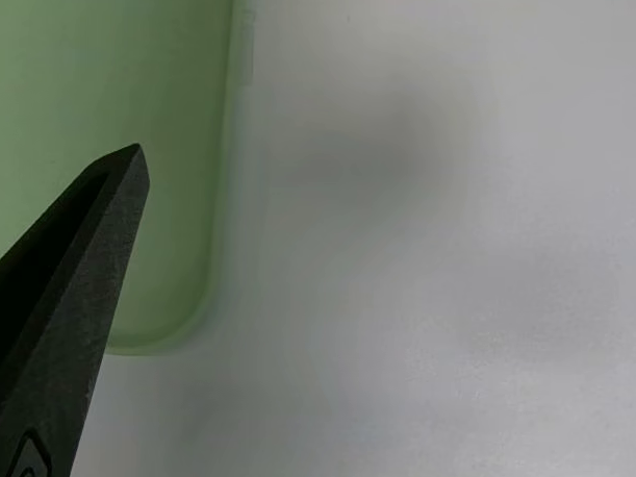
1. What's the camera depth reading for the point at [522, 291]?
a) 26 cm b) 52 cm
a
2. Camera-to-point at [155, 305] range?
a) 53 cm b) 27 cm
b
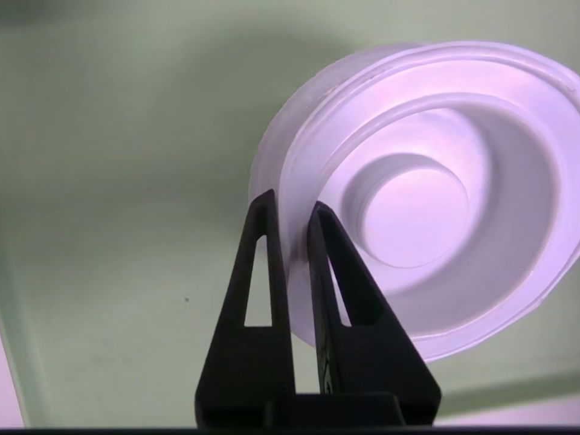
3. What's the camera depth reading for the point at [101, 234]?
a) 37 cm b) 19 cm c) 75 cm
b
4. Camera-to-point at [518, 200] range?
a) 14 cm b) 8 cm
a
